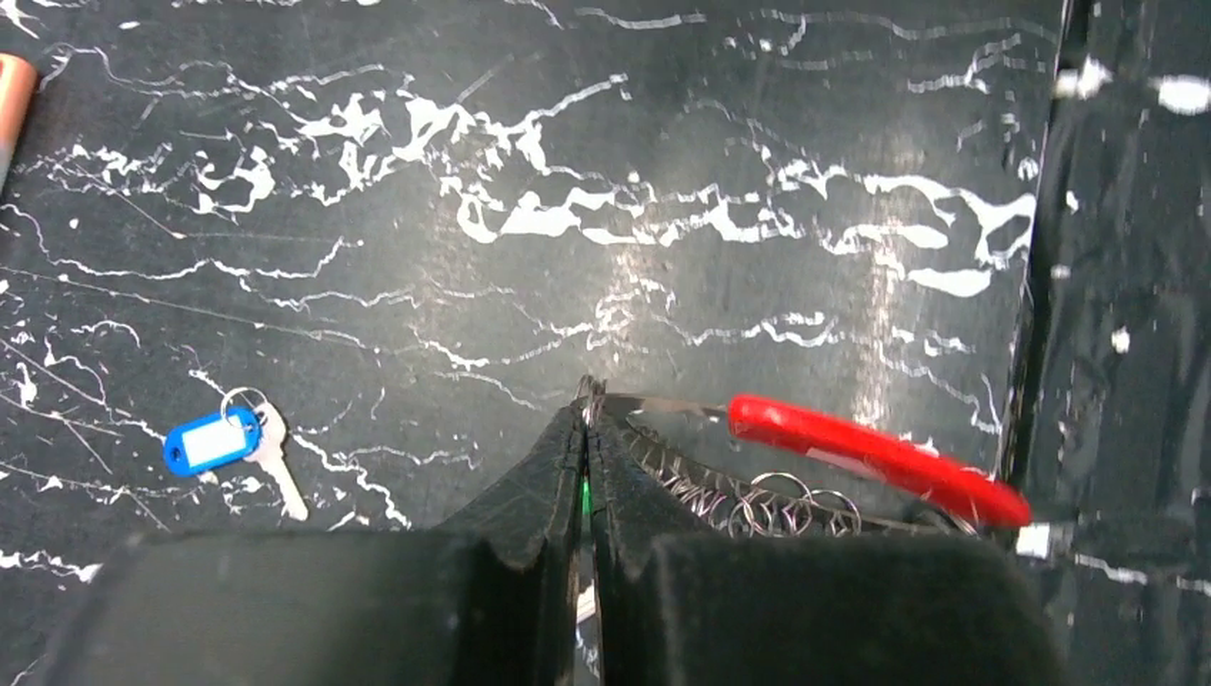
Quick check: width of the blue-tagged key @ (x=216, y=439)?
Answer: I'd estimate 2.2 cm.
